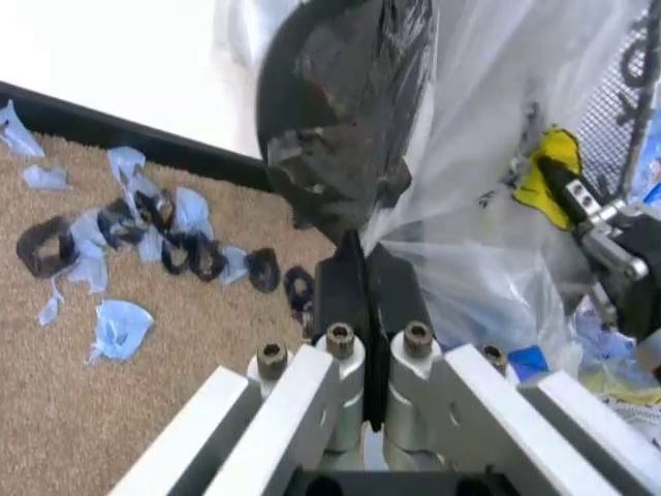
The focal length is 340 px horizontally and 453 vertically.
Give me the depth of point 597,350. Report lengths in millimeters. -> 709 millimeters
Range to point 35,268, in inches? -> 15.1 inches
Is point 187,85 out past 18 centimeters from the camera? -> yes
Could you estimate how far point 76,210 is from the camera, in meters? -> 0.422 meters
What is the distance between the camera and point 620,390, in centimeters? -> 63.2 centimeters
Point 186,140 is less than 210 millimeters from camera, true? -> no
